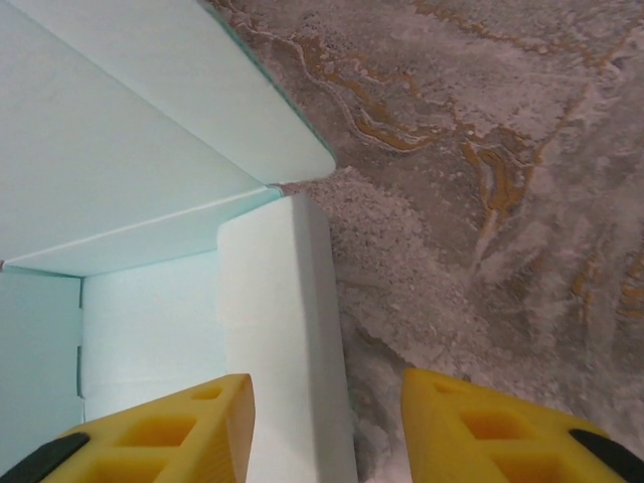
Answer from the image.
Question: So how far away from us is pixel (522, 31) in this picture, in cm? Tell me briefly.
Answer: The distance from the camera to pixel (522, 31) is 13.8 centimetres.

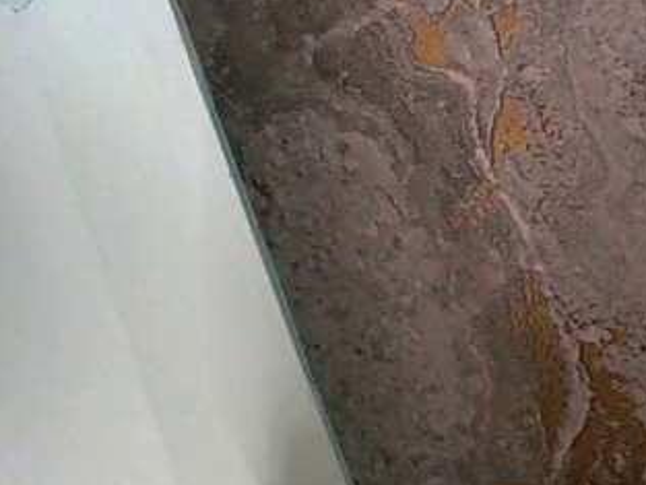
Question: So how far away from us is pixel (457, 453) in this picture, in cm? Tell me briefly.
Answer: The distance from the camera to pixel (457, 453) is 10.7 centimetres.

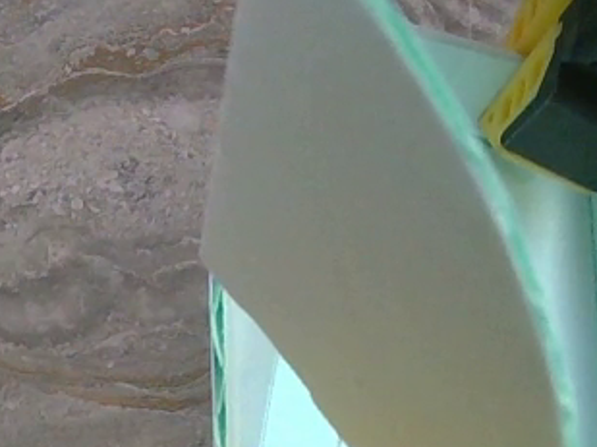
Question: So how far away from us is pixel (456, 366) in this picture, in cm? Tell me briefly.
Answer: The distance from the camera to pixel (456, 366) is 6.7 centimetres.

